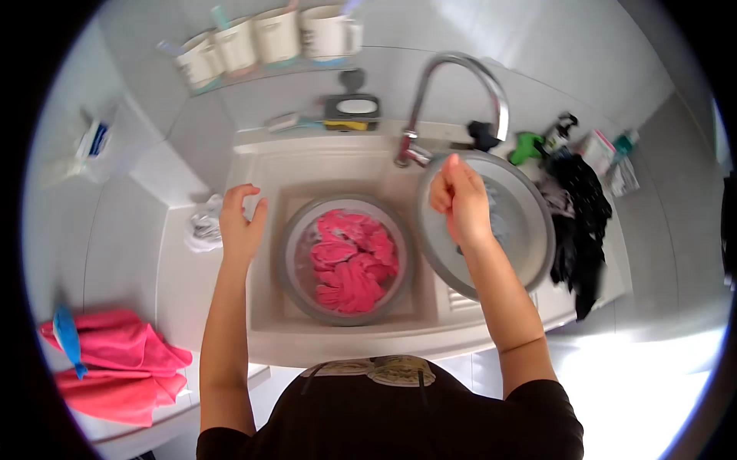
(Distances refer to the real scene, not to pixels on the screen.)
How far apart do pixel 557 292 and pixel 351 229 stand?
0.66 metres

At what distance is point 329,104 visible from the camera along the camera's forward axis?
481 millimetres

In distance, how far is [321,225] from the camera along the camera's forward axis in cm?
69.8

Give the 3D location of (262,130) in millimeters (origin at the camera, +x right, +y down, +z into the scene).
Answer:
(-329, -283, 552)

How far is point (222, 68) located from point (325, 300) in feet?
2.04

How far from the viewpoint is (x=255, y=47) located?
0.908ft

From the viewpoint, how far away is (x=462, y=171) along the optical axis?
266mm

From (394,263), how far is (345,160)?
32.9cm

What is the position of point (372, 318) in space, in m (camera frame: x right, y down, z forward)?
(-0.022, 0.236, 0.611)

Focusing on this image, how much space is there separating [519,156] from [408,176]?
16.09 inches

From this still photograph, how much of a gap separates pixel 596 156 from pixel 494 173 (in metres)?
0.51

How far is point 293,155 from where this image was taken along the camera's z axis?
61.8cm

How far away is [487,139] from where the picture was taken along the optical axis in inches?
24.82

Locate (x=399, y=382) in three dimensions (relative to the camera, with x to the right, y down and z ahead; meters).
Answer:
(0.022, 0.175, 0.234)

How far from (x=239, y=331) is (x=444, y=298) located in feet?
1.48

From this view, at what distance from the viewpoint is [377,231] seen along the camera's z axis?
2.295 feet

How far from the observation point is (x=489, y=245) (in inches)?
10.79

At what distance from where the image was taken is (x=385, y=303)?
24.35 inches
